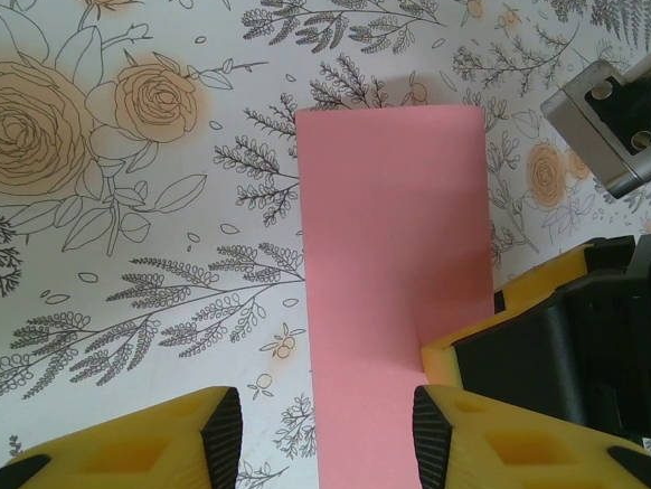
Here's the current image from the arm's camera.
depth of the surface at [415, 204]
0.184 meters
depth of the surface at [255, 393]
0.160 meters
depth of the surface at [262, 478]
0.161 meters
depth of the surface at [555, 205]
0.266 meters
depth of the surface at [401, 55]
0.201 meters
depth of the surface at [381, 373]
0.182 meters
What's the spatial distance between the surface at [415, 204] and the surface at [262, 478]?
0.123 meters
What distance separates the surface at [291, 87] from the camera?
0.170 meters
